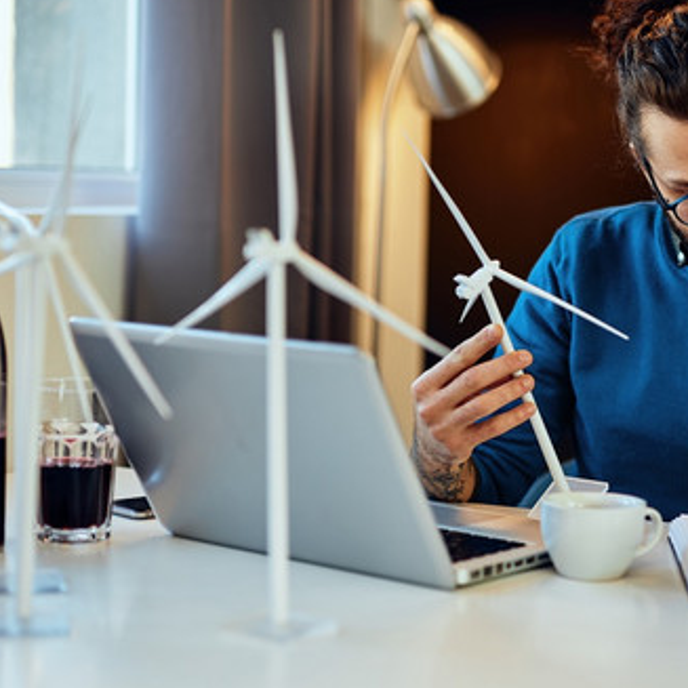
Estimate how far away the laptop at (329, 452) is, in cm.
126.5
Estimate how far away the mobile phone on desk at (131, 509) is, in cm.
155.6
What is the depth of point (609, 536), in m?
1.28
